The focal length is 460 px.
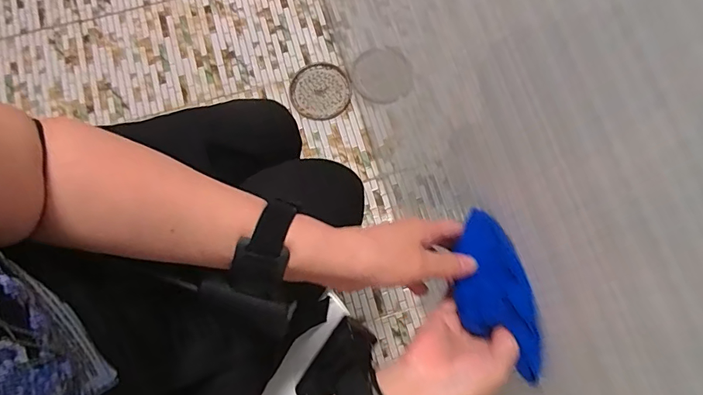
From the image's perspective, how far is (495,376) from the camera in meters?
0.322

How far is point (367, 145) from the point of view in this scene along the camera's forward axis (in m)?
1.103

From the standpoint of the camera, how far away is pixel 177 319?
1.283 ft

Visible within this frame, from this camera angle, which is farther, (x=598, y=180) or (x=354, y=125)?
(x=354, y=125)

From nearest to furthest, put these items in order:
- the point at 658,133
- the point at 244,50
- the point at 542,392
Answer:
the point at 658,133 < the point at 542,392 < the point at 244,50

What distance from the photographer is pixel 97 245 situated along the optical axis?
0.324 m

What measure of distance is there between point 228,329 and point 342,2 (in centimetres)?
103.5

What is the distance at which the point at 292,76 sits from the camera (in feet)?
3.829

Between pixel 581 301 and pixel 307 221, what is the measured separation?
209 mm

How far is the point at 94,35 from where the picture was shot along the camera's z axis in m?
1.255

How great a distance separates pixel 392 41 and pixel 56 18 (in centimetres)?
87.0

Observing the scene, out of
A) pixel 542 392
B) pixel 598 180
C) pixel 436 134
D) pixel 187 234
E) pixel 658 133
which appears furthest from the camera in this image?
pixel 436 134

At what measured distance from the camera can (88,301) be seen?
1.183 feet

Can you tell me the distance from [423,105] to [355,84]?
176mm

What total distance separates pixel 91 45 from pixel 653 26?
1.350 metres

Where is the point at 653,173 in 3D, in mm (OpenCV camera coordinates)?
(149, -12, 218)

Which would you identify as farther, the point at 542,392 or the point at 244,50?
the point at 244,50

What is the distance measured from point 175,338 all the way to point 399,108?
84.1 cm

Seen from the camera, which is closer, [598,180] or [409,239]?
[598,180]

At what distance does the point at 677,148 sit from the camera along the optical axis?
19.9 cm

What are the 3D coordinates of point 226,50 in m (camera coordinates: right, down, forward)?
(-0.307, -0.365, 1.195)

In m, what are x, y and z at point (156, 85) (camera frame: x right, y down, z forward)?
(-0.481, -0.277, 1.202)

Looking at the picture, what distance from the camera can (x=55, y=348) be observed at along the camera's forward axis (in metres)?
0.234
